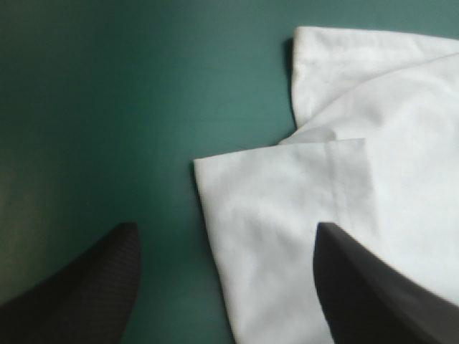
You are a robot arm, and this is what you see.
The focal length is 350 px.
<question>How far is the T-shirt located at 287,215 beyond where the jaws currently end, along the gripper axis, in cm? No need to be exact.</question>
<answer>About 8 cm.</answer>
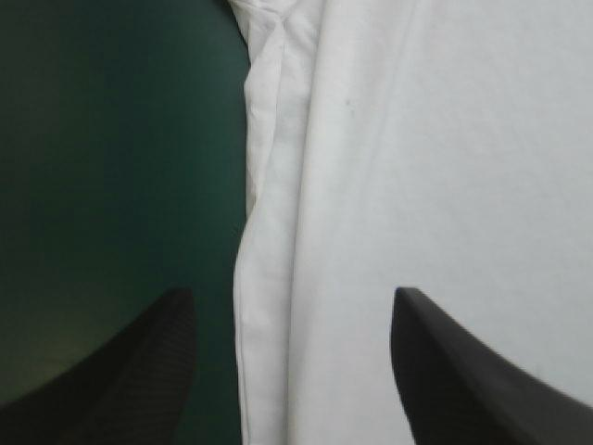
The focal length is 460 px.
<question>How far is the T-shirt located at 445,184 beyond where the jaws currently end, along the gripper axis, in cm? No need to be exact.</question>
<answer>About 16 cm.</answer>
